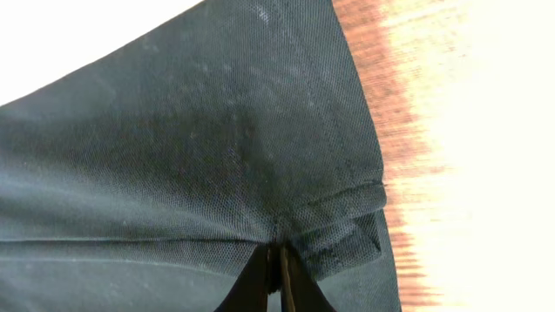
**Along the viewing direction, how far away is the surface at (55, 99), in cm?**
Its depth is about 16.7 cm.

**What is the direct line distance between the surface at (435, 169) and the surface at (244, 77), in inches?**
approx 3.7 in

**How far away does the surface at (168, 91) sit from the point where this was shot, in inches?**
Roughly 5.6 in from the viewpoint.

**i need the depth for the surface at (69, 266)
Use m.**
Approximately 0.213 m.

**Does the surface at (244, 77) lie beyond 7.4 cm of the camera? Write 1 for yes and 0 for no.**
1

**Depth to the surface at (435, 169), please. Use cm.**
The camera is 12.5 cm from the surface at (435, 169).

